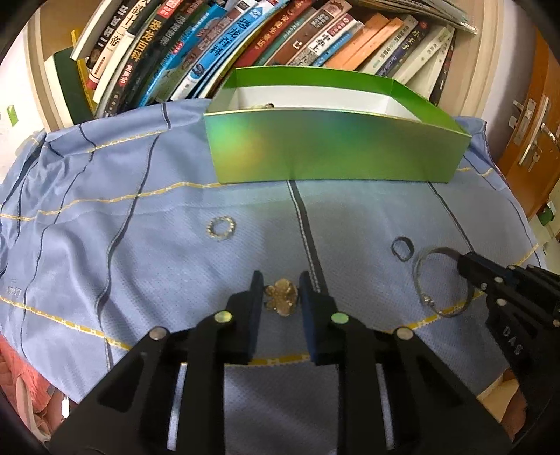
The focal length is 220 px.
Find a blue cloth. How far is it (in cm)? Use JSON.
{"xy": [174, 252], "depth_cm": 15.1}
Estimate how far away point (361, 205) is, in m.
0.184
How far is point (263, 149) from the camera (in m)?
0.170
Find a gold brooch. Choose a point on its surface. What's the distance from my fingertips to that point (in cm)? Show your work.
Where the fingertips would meet: at (279, 278), depth ≈ 13.1 cm
Gold brooch: at (281, 297), depth ≈ 12.5 cm
Forward = object depth - fingertip depth = 12.5 - 13.1 = -0.6 cm
Right of the fingertips ≈ 0.1 cm
Down from the fingertips ≈ 1.0 cm
Straight-line distance = sqrt(forward^2 + right^2 + down^2) = sqrt((-0.6)^2 + 0.1^2 + 1.0^2) = 1.2 cm
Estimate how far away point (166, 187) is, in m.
0.198
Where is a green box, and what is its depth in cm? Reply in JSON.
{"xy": [333, 147], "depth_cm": 17.2}
